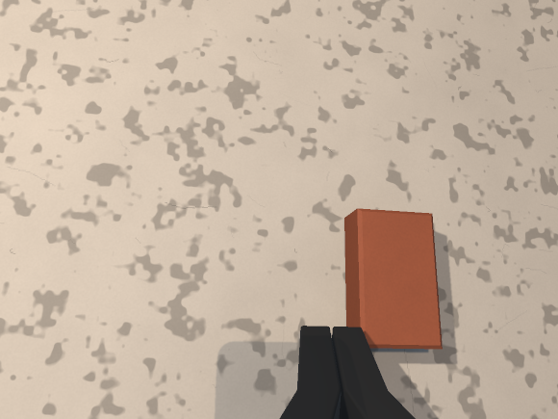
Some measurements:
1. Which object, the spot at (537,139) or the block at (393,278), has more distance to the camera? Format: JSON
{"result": "spot at (537,139)"}
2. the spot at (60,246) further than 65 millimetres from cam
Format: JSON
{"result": true}
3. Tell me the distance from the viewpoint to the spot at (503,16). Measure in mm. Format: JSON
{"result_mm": 206}
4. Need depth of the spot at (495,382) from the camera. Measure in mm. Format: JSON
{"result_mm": 161}
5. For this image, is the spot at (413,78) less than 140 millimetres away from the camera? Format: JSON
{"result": false}
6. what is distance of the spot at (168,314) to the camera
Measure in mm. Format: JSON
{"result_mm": 148}
